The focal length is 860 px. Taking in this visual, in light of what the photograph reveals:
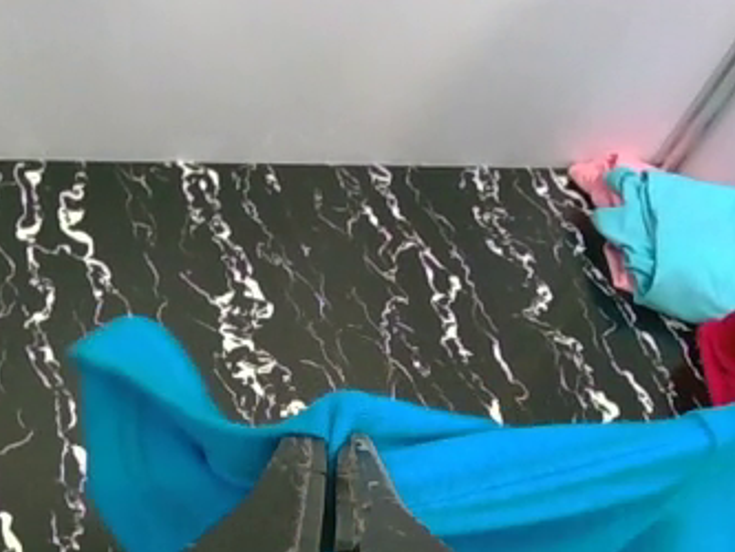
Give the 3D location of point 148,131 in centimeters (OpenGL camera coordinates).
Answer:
(-21.7, 14.2, -85.6)

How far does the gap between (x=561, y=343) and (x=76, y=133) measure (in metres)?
0.525

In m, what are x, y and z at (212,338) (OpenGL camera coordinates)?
(-0.135, -0.055, -0.745)

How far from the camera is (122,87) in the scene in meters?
0.805

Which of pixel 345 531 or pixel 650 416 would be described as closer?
pixel 345 531

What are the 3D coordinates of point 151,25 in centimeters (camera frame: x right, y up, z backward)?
(-19.1, 22.0, -76.7)

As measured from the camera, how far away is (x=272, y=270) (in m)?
0.828

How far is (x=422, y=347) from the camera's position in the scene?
0.819 metres

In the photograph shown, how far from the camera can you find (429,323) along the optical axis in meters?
0.844

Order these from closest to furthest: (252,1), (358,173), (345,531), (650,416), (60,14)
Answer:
(345,531) → (60,14) → (252,1) → (650,416) → (358,173)

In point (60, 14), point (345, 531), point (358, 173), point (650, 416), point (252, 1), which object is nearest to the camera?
point (345, 531)

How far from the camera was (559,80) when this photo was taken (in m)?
1.001

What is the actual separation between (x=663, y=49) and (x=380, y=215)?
39.0 centimetres

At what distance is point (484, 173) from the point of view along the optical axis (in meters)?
1.058

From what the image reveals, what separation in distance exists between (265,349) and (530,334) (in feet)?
0.935

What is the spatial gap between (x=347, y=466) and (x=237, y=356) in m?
0.637

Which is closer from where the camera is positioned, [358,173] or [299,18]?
[299,18]

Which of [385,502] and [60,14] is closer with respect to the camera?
[385,502]

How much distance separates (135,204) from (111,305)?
13.6 centimetres

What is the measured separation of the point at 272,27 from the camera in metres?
0.814

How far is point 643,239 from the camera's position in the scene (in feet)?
3.198

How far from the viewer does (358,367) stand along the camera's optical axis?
0.776 metres

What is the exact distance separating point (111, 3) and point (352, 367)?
1.233 feet
